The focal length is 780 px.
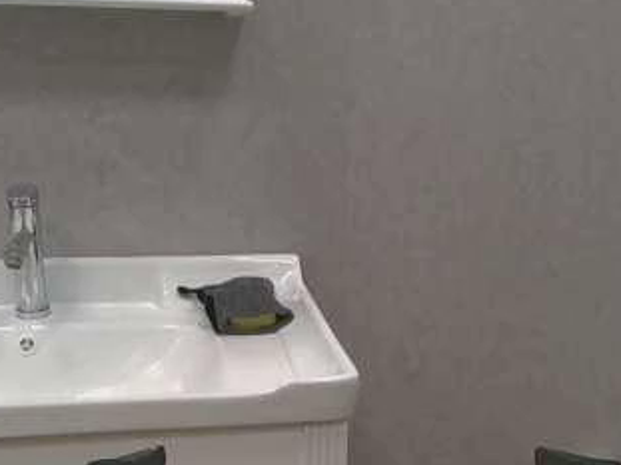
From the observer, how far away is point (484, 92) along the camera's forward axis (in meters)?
1.27

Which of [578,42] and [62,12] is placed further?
[578,42]

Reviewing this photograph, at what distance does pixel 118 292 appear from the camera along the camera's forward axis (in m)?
1.20

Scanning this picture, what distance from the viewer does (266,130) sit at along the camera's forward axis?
122.0 centimetres

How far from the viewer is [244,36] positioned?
3.894 ft

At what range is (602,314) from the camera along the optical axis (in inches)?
54.19

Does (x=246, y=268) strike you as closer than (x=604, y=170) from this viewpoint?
Yes

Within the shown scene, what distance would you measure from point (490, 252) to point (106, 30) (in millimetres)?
703

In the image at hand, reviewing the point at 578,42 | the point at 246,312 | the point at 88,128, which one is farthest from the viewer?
the point at 578,42

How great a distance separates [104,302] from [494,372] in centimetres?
67.7

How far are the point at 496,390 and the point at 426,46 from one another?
0.60 meters

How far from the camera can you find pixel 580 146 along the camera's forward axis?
1311mm

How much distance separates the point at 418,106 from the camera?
1.25 m

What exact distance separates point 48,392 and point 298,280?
1.300 feet

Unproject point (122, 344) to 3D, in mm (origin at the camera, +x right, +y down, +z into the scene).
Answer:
(-266, 159, 1100)

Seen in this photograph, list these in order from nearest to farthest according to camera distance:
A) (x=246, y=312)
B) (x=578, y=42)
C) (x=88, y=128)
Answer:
1. (x=246, y=312)
2. (x=88, y=128)
3. (x=578, y=42)

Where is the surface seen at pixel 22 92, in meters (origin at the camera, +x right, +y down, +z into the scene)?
(-0.418, -0.202, 1.148)

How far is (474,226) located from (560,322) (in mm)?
244

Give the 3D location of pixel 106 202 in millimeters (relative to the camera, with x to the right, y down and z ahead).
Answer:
(-311, -45, 1199)

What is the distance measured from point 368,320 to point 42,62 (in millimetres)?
645

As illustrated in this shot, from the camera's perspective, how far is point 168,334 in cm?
110.5

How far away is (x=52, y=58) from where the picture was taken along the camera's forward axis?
3.758 feet
